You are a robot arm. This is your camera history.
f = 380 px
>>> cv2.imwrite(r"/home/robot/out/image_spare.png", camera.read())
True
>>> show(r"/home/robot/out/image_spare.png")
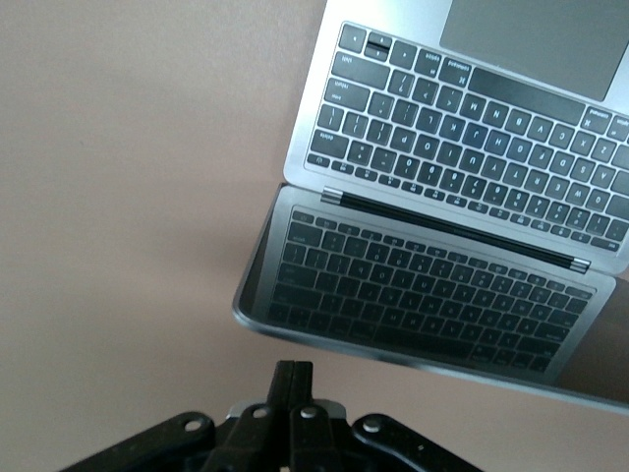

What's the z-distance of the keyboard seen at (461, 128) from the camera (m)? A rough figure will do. 0.28 metres
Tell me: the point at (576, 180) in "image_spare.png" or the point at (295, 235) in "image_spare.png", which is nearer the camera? The point at (295, 235) in "image_spare.png"
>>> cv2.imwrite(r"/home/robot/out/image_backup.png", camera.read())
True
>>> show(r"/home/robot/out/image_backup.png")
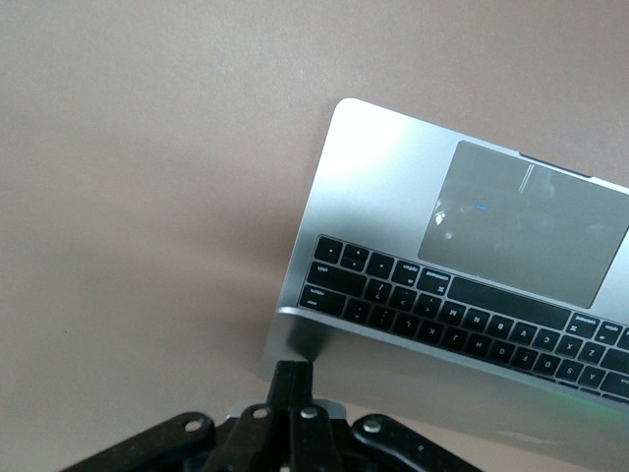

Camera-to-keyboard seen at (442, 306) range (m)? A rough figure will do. 0.28 metres
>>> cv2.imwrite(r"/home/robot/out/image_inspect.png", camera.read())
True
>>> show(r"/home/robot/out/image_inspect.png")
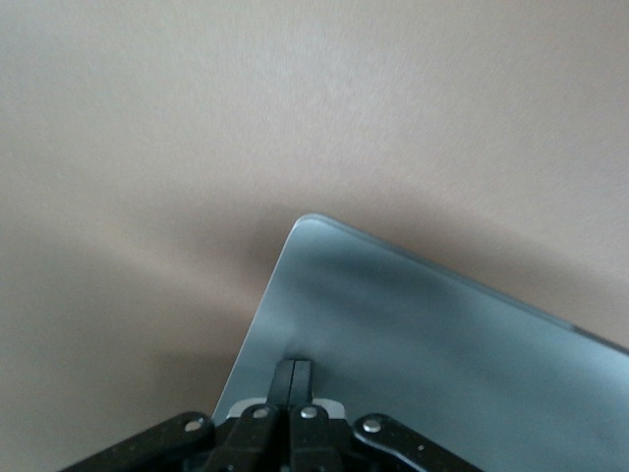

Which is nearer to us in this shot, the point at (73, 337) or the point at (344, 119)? The point at (344, 119)
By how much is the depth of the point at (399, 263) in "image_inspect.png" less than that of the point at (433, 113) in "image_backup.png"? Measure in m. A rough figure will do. 0.09 metres
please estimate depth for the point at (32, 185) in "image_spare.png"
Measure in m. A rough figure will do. 0.28 metres
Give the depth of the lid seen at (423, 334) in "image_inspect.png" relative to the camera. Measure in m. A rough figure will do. 0.17 metres
